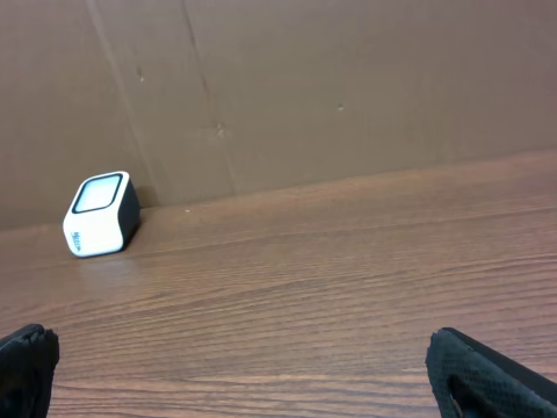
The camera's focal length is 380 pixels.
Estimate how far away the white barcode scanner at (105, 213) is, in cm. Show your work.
Physical size ≈ 11.6 cm
Opposite edges: (64, 222), (139, 207)
Size in pixels = √((139 - 64)² + (222 - 207)²) = 76 px
Depth = focal length · physical size / size in pixels = 380 · 11.6 / 76 = 58.0 cm
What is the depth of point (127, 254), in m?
0.56
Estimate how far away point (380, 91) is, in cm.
54.5
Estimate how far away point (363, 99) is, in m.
0.55
